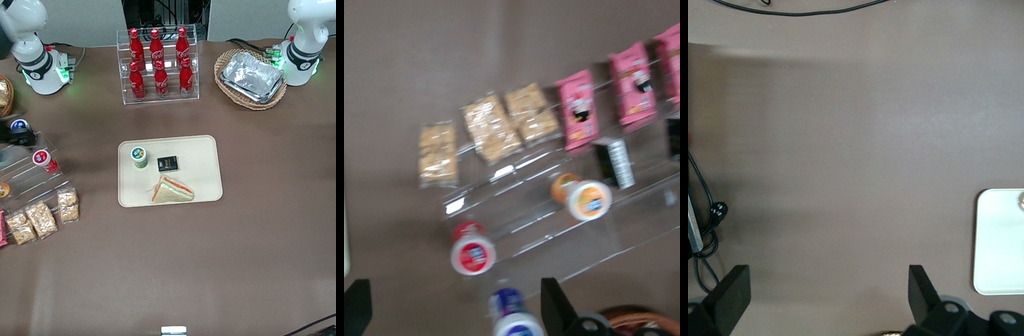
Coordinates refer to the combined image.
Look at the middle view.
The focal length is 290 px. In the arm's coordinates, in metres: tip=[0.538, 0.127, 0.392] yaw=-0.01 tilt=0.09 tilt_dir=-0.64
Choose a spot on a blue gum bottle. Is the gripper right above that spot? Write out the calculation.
Blue gum bottle: at (517, 325)
Where the gripper would land: (456, 175)
Error right in the picture: about 0.070 m
Error up in the picture: about -0.161 m
Picture right, in the arm's axes = (cos(yaw), sin(yaw)) = (cos(-0.01), sin(-0.01)) = (1.000, -0.010)
Picture up, in the arm's axes = (-sin(yaw), cos(yaw)) = (0.010, 1.000)
Move = error right * picture right + error up * picture up = 0.070 * (1.000, -0.010) + (-0.161) * (0.010, 1.000) = (0.068, -0.162) m
New position = tip + move = (0.538, 0.127) + (0.068, -0.162) = (0.606, -0.035) m
Length of the move = sqrt(0.068^2 + (-0.162)^2) = 0.176 m
Lined up (within 0.02 m)? 0.176 >= 0.02, so no
